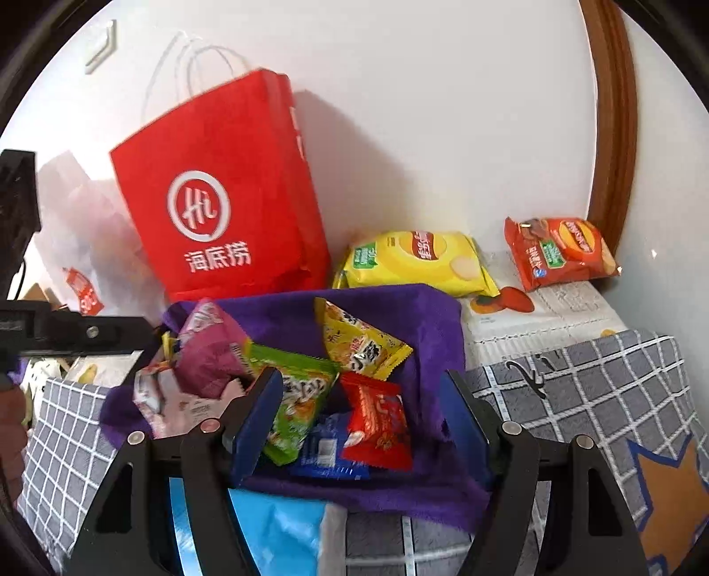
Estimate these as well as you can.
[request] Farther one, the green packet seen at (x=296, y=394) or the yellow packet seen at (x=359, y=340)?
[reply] the yellow packet
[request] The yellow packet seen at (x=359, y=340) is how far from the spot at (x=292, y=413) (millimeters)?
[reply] 80 mm
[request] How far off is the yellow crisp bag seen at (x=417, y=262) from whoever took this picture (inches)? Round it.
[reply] 12 in
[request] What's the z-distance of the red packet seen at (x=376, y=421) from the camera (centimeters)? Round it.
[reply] 16 cm
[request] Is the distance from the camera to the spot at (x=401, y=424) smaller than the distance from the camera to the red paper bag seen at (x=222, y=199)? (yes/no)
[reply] yes
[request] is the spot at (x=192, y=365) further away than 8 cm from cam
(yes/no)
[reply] yes
